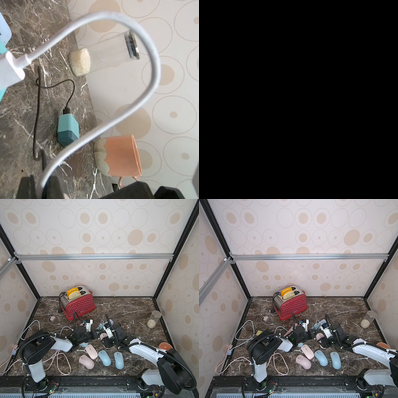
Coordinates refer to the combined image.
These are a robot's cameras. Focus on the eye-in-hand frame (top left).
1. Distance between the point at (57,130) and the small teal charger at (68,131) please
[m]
The estimated distance from the small teal charger at (68,131) to the point at (57,130) is 0.021m.
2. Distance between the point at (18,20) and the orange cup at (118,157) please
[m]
The estimated distance from the orange cup at (118,157) to the point at (18,20) is 0.365m.
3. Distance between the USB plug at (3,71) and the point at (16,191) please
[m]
The estimated distance from the point at (16,191) to the USB plug at (3,71) is 0.159m.
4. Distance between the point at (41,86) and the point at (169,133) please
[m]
The estimated distance from the point at (169,133) to the point at (41,86) is 0.468m.
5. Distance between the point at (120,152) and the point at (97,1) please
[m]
The estimated distance from the point at (97,1) to the point at (120,152) is 0.455m.
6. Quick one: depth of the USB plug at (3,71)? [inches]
The camera is separated from the USB plug at (3,71) by 3.0in.
